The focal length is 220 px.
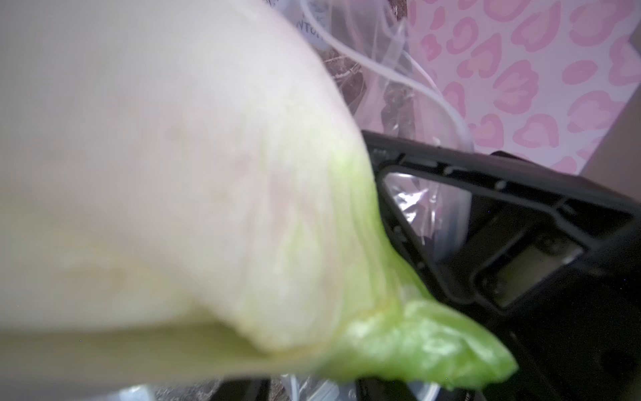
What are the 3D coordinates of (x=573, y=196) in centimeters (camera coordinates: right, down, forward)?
(7.5, -0.1, 6.4)

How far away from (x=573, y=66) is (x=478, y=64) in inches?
5.40

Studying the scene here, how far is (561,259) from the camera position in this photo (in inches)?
2.66

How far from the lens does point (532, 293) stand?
71mm

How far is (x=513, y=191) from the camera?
0.230 ft

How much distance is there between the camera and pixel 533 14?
39.3cm

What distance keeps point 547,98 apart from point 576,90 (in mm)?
34

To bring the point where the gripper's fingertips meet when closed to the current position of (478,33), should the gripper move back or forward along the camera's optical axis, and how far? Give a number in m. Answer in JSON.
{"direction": "forward", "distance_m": 0.356}

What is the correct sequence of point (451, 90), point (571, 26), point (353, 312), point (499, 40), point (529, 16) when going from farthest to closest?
point (451, 90), point (499, 40), point (529, 16), point (571, 26), point (353, 312)

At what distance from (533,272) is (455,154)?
0.043 m

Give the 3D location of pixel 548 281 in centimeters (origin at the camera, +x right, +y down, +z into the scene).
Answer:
(7.3, 2.3, 6.9)

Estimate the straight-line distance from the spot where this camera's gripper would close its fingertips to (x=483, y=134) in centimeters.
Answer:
56.8

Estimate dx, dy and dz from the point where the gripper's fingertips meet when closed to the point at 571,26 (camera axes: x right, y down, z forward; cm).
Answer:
(42.8, -31.8, 27.5)

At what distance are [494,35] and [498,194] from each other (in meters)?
0.555

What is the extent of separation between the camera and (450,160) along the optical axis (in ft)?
0.235

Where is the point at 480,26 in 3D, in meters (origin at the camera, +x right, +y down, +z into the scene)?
(0.335, -0.323, 0.445)

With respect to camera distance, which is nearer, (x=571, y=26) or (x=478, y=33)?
(x=571, y=26)

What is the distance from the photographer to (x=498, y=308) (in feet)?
0.250

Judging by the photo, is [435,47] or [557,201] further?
[435,47]

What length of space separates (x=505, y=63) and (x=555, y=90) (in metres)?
0.093

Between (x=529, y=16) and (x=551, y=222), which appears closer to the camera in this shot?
(x=551, y=222)

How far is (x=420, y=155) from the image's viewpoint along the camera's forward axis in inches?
2.83

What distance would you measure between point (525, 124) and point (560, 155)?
7.6 centimetres

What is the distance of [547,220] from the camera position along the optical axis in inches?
2.74

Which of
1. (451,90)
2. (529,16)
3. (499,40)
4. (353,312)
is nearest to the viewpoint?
(353,312)

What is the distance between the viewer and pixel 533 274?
0.072 meters
